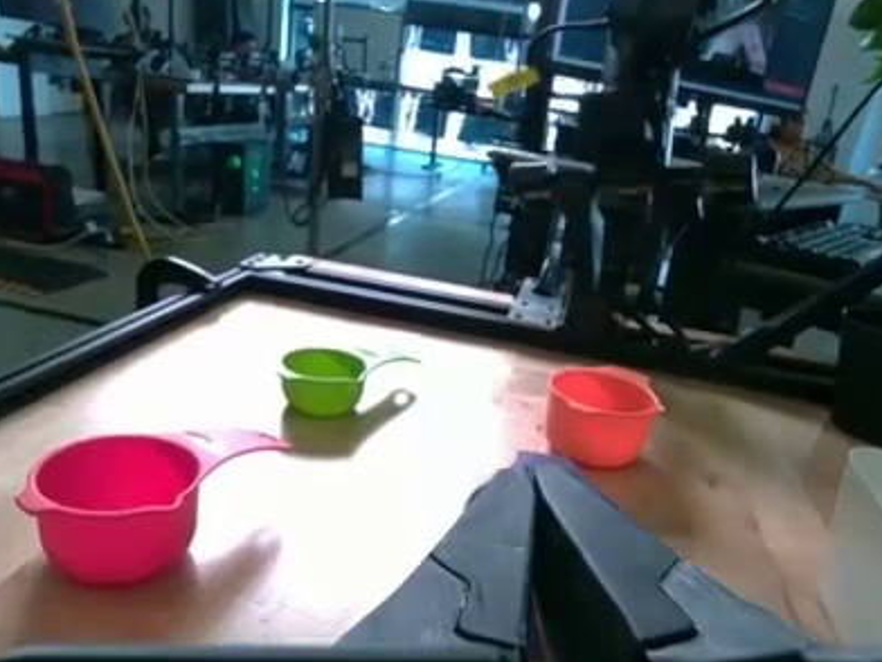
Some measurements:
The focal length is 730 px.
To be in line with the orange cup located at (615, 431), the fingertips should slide 3.8 in right.
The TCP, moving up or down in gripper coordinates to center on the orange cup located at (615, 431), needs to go 6.1 in down.
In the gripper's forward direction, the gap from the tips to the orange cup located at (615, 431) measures 15.2 in.
